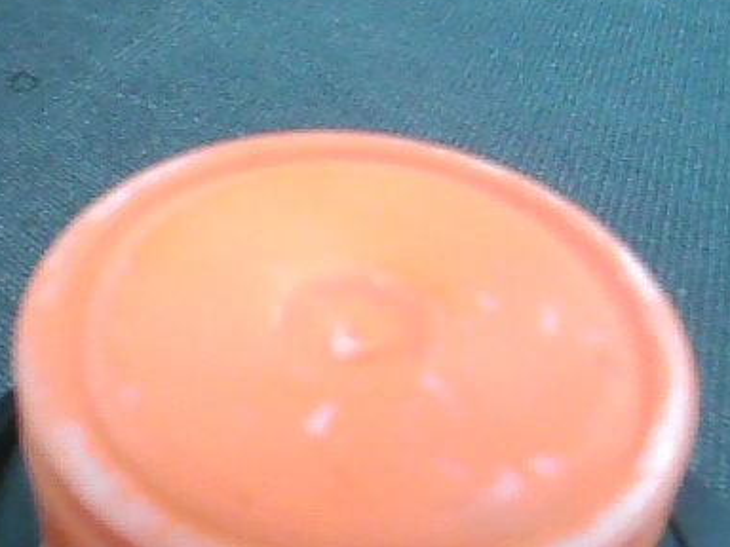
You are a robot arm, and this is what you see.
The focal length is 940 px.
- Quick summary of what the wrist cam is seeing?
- A blurry close-up of a round orange lid or container end with pale scuffs, in front of a dark teal textured surface.
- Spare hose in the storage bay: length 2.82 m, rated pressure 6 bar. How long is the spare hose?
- 2.82 m
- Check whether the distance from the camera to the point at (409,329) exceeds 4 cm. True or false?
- True.
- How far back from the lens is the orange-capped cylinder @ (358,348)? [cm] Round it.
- 7 cm.
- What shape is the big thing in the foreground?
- It's round, like a disc or the end of a cylinder.
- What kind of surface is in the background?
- Dark teal, textured, fabric-like surface
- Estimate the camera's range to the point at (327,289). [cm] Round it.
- 8 cm.
